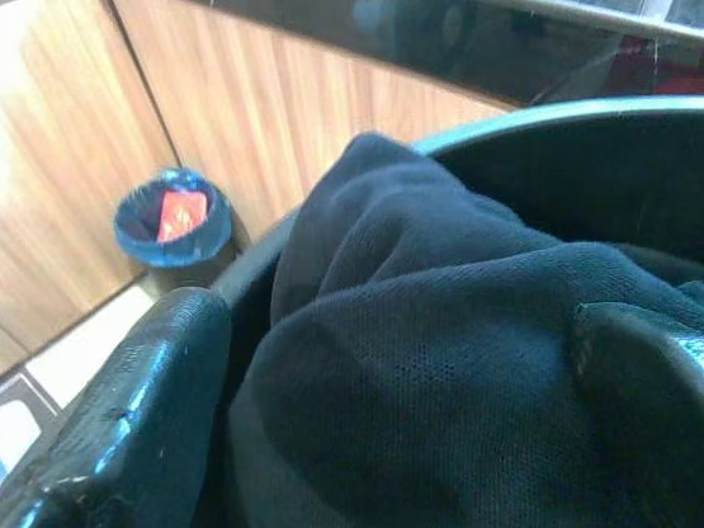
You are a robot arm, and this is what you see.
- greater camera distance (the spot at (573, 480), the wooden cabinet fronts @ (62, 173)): wooden cabinet fronts @ (62, 173)
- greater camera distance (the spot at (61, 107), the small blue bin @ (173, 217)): small blue bin @ (173, 217)
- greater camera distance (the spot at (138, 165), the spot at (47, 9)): spot at (138, 165)
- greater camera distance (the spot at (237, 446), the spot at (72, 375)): spot at (72, 375)
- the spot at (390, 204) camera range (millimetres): 122
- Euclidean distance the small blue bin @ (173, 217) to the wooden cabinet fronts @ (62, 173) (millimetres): 213
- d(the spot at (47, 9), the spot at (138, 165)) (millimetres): 312
